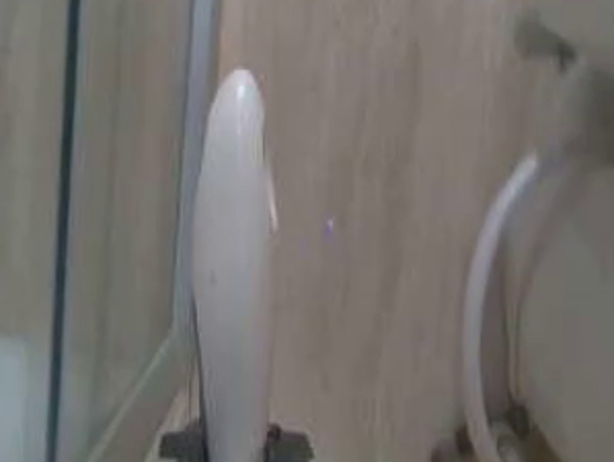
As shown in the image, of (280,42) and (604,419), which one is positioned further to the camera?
(280,42)

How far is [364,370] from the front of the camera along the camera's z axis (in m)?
0.819

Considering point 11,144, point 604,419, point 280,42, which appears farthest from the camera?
point 280,42

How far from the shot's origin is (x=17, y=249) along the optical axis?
41.5 cm

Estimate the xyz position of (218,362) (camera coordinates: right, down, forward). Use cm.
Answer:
(-2.4, 2.6, 17.2)

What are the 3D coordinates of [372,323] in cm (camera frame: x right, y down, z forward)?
(7.4, 8.3, 81.7)

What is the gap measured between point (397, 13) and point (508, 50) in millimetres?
127

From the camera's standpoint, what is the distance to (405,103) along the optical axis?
80.1cm

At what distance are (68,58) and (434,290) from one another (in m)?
0.507

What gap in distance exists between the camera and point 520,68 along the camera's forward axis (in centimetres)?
79.6

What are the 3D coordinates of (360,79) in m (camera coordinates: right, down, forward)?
(0.058, -0.133, 0.801)

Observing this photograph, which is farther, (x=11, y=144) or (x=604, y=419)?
(x=604, y=419)

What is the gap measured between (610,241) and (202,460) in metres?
0.445

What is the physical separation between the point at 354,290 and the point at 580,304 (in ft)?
0.956

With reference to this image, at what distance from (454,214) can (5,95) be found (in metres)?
0.545

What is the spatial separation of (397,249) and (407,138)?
9.8 centimetres

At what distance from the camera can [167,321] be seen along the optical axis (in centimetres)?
78.0

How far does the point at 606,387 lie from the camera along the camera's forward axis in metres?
0.536

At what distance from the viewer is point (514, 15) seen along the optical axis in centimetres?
79.1

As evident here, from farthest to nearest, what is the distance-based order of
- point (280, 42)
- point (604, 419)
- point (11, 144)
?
point (280, 42)
point (604, 419)
point (11, 144)

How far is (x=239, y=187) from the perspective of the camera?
0.170 metres

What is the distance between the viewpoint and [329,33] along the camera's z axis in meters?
0.799
